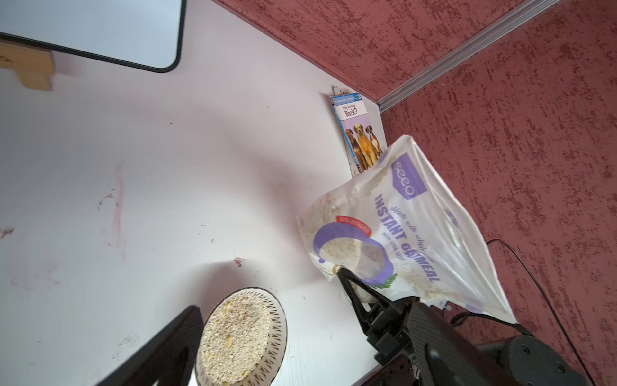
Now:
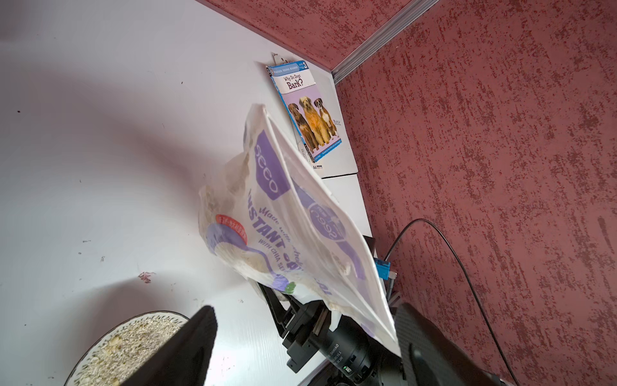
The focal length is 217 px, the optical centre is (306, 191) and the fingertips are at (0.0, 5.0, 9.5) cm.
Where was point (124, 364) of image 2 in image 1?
[235, 325]
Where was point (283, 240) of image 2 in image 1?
[405, 232]
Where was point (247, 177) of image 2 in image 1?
[378, 185]
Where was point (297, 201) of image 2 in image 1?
[434, 199]
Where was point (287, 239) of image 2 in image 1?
[412, 230]
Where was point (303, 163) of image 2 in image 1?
[435, 175]
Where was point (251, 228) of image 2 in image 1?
[376, 224]
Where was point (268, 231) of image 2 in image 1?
[392, 225]
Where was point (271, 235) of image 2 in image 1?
[394, 229]
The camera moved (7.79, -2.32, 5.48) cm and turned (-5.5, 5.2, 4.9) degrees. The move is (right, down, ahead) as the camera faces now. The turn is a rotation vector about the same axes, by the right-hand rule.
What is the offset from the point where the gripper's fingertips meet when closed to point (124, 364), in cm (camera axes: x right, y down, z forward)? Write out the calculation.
Match in image 1: (235, 325)
Lens distortion: small
Corrected for the turn = (235, 325) rotated by (5.5, -5.2, -4.9) degrees = (228, 307)
Disparity in x = 228 − 124 = 104 px
Pixels from centre = 228 − 306 = -78 px
Depth = (focal length × move right − pixels from centre × move ahead) / disparity = (217 × 7.79 − (-78) × 5.48) / 104 = (1690.43 − (-427.44)) / 104 = 2117.87 / 104 = 20.4 cm
Right of the camera ≈ -17.2 cm
Down from the camera ≈ 15.3 cm
From the fingertips = (right, down, depth) − fingertips = (-17.2, 15.3, 20.4) − (0.0, 5.0, 9.5) = (-17.2, 10.3, 10.9) cm
Between the fingers? no
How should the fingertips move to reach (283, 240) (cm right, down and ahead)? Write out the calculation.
Match in image 1: (405, 232)
Lens distortion: small
Corrected for the turn = (405, 232) rotated by (5.5, -5.2, -4.9) degrees = (383, 202)
Disparity in x = 383 − 283 = 100 px
Pixels from centre = 383 − 306 = 77 px
Depth = (focal length × move right − pixels from centre × move ahead) / disparity = (217 × 7.79 − 77 × 5.48) / 100 = (1690.43 − 421.96) / 100 = 1268.47 / 100 = 12.7 cm
Right of the camera ≈ -1.4 cm
Down from the camera ≈ 2.7 cm
From the fingertips = (right, down, depth) − fingertips = (-1.4, 2.7, 12.7) − (0.0, 5.0, 9.5) = (-1.4, -2.3, 3.2) cm
Between the fingers? no
